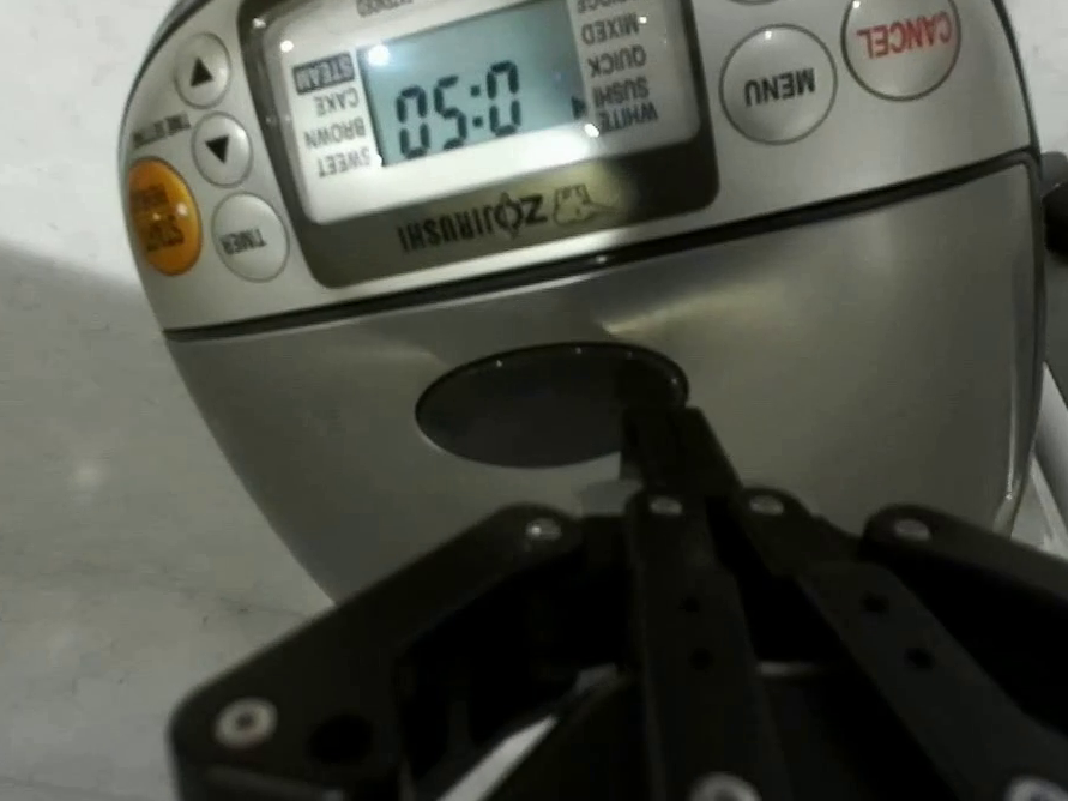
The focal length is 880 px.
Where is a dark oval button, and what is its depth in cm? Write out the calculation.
Position in the image: (523, 409)
Edges: (418, 419), (687, 393)
Apparent span = sqrt((687 - 418)**2 + (419 - 393)**2) = 270 px
Real span ~ 5.8 cm
Depth = focal length * real span / apparent span = 880 * 5.8 / 270 = 18.9 cm
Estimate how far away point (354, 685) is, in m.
0.09
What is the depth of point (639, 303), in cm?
17.0
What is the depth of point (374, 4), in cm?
16.6
